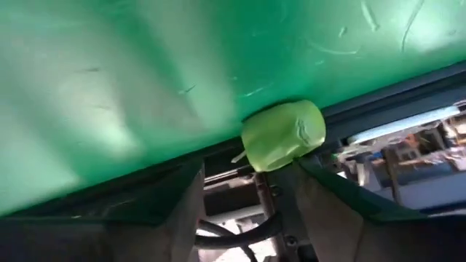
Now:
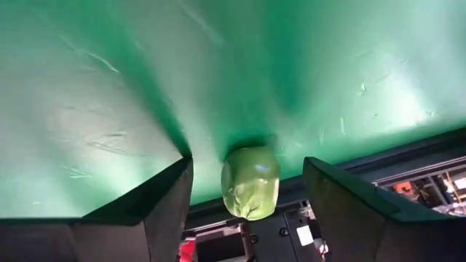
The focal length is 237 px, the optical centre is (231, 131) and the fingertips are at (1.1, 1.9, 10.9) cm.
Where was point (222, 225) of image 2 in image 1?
[234, 175]
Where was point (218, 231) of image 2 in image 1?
[226, 182]
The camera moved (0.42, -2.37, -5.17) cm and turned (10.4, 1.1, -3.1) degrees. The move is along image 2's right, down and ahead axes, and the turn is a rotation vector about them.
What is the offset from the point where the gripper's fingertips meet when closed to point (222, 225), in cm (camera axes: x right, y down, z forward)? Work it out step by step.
In image 1: (234, 175)
Lens distortion: small
Corrected for the turn = (234, 175) rotated by (-10.4, -1.1, 3.1) degrees = (226, 222)
Disparity in x = 226 − 222 = 4 px, too small to triangulate
Estimated depth ≈ 17.6 cm
Right of the camera = (x − centre x) × depth / focal length = (222 − 231) × 17.6 / 237 = -0.7 cm
Down from the camera = (y − centre y) × depth / focal length = (225 − 131) × 17.6 / 237 = 7.0 cm
Offset = (right, down, depth) − fingertips = (-0.7, 7.0, 17.6) − (1.1, 1.9, 10.9) = (-1.8, 5.1, 6.7) cm
Between the fingers? no
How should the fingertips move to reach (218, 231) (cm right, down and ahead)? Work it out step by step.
In image 1: (226, 182)
Lens distortion: small
Corrected for the turn = (226, 182) rotated by (-10.4, -1.1, 3.1) degrees = (217, 229)
Disparity in y = 229 − 231 = -2 px, too small to triangulate
Estimated depth ≈ 17.6 cm
Right of the camera = (x − centre x) × depth / focal length = (218 − 231) × 17.6 / 237 = -1.0 cm
Down from the camera = (y − centre y) × depth / focal length = (231 − 131) × 17.6 / 237 = 7.4 cm
Offset = (right, down, depth) − fingertips = (-1.0, 7.4, 17.6) − (1.1, 1.9, 10.9) = (-2.1, 5.5, 6.7) cm
Between the fingers? no
